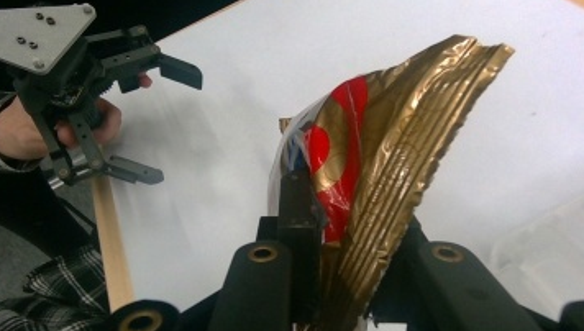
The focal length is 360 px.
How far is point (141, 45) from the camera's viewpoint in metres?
0.318

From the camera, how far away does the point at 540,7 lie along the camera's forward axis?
1.188 feet

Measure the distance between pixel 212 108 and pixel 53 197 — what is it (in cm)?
27.6

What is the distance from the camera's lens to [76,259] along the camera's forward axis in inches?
17.41

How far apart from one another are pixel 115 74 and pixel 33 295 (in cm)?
28.7

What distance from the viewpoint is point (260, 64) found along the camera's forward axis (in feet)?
1.359

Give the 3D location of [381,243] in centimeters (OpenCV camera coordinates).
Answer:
(1.8, 1.6, 7.1)

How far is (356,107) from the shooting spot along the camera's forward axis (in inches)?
3.28

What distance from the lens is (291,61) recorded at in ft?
1.331

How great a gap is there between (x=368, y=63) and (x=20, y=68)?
29.7 centimetres

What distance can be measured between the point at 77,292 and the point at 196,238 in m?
0.213

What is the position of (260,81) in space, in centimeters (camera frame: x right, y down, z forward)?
(-3.5, -9.4, 40.0)

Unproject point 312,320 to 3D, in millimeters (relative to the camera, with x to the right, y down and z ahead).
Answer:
(5, 35, 79)

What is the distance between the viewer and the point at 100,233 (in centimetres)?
34.3

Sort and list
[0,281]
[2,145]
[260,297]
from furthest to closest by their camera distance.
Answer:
[0,281]
[2,145]
[260,297]

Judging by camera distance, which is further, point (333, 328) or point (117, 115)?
point (117, 115)

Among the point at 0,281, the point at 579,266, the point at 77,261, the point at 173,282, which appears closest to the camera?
the point at 579,266

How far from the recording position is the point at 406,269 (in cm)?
7.5

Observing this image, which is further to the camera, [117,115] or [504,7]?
[504,7]

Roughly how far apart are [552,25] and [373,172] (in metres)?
0.390

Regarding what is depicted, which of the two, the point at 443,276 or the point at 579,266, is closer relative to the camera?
the point at 443,276

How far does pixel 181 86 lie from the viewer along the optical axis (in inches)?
16.74

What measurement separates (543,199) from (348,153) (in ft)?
0.828
